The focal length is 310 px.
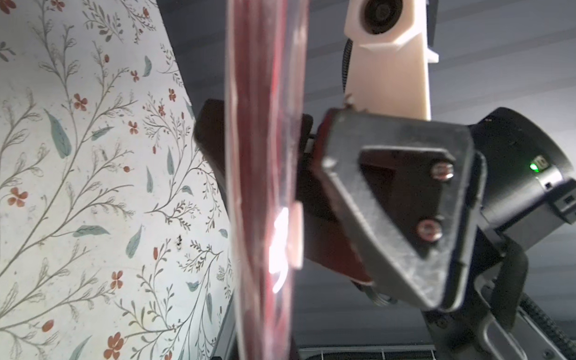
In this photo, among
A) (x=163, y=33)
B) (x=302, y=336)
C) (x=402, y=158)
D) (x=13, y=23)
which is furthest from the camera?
(x=302, y=336)

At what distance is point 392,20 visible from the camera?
0.152m

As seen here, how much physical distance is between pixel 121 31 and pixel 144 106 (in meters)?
0.074

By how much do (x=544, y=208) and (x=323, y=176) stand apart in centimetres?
18.8

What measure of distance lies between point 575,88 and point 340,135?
1.657ft

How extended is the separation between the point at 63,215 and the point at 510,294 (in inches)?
11.67

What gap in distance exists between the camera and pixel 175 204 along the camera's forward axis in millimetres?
358

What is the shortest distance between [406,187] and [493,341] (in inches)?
5.57

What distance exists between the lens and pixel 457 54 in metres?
0.423

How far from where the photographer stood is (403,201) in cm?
12.4

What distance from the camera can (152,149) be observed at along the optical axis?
1.065 ft

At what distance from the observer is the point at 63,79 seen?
0.225 m

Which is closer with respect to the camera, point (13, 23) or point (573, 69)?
point (13, 23)

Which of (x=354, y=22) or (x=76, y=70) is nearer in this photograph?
(x=354, y=22)

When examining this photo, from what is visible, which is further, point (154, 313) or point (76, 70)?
point (154, 313)

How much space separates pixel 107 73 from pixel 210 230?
233 millimetres

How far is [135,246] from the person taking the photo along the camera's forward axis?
11.24 inches

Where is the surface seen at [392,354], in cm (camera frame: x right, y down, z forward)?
(20.3, 31.8, 67.4)

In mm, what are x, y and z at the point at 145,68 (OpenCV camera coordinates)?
(-160, -117, 329)

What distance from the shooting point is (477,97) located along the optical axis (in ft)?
1.456

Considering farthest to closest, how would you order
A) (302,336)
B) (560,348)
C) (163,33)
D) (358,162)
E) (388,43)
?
(302,336) > (163,33) > (560,348) > (388,43) > (358,162)

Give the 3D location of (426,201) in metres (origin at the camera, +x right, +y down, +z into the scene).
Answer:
(0.050, 0.007, 0.121)

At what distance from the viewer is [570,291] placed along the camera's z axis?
0.555 metres
